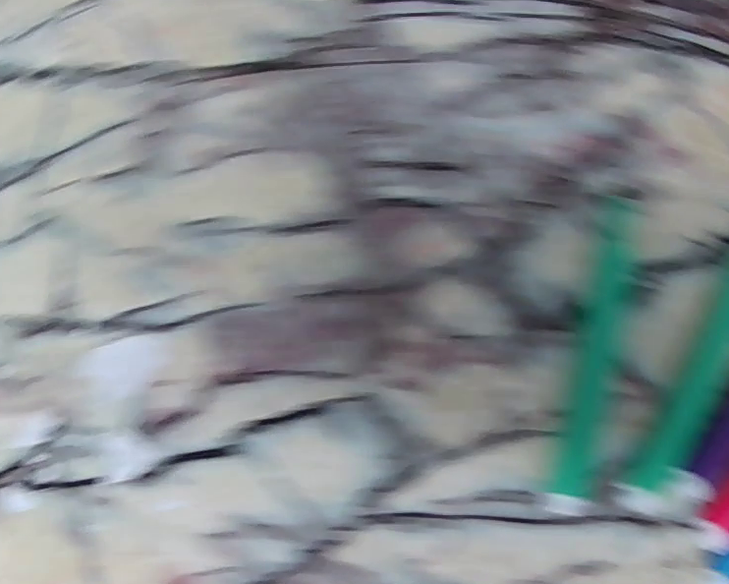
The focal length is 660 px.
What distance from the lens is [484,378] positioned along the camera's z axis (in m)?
0.232

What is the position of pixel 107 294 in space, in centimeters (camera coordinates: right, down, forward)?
(-10.5, 0.0, 25.7)

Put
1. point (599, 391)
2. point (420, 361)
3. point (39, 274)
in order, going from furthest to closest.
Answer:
1. point (39, 274)
2. point (420, 361)
3. point (599, 391)

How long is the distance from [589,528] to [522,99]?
0.170 metres

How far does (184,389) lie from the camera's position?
24.2 cm

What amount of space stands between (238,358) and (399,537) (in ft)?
0.291

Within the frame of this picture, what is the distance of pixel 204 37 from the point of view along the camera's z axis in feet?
0.953

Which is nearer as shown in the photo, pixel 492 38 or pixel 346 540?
pixel 346 540

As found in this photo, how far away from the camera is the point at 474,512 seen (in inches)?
8.63

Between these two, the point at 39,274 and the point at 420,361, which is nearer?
the point at 420,361

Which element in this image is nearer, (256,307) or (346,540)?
(346,540)

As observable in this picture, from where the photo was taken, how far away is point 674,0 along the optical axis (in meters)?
0.273

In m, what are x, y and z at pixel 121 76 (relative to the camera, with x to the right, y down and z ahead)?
(-0.114, -0.105, 0.290)

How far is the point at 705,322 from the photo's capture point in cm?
22.6

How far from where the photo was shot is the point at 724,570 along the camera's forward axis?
192 mm

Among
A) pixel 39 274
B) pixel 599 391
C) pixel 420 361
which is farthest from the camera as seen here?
pixel 39 274

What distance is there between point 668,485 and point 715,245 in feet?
0.321

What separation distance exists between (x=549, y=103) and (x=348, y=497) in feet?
0.579

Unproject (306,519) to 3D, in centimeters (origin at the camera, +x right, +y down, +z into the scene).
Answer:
(-2.0, 8.0, 22.4)

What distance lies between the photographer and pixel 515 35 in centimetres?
27.3

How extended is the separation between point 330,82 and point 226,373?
130 millimetres

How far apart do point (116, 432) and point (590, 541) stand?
183 millimetres

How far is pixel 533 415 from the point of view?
0.227 meters
